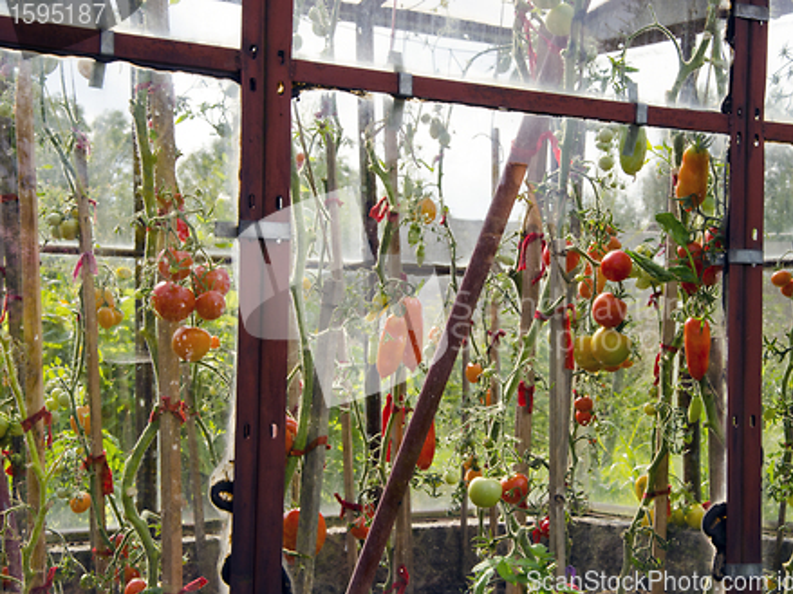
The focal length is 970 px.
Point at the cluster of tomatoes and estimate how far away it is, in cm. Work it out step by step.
Pixel: (190, 300)
Opposite edges: (181, 251), (199, 360)
Size in pixels = √((199 - 181)² + (360 - 251)²) = 110 px
Real size ≈ 16.3 cm
Depth = focal length · real size / size in pixels = 970 · 16.3 / 110 = 143.7 cm
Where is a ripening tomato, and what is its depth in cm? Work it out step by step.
Pixel: (412, 333)
Opposite edges: (412, 297), (412, 371)
Size in pixels = 371 - 297 = 74 px
Real size ≈ 12.3 cm
Depth = focal length · real size / size in pixels = 970 · 12.3 / 74 = 161.2 cm
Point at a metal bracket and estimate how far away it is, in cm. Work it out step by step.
Pixel: (253, 230)
Opposite edges: (214, 230), (289, 232)
Size in pixels = √((289 - 214)² + (232 - 230)²) = 75 px
Real size ≈ 9.9 cm
Depth = focal length · real size / size in pixels = 970 · 9.9 / 75 = 128.0 cm
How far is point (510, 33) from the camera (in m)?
1.496
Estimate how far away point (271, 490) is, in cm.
127.0
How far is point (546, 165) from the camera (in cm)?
165.6
